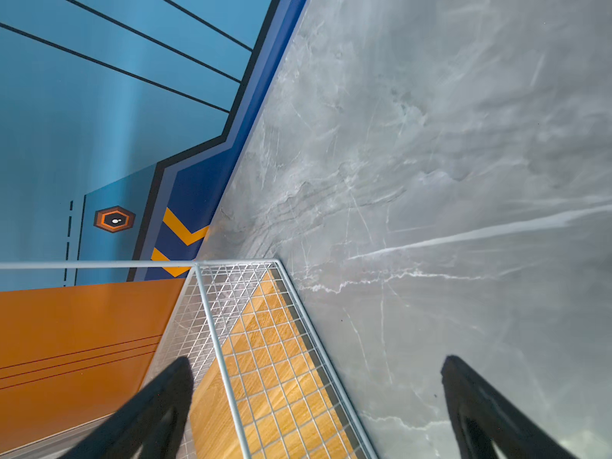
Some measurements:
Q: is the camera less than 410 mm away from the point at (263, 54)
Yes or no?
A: Yes
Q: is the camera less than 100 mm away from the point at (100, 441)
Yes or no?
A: Yes
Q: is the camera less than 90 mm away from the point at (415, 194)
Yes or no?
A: No
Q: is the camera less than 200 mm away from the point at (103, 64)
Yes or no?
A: No
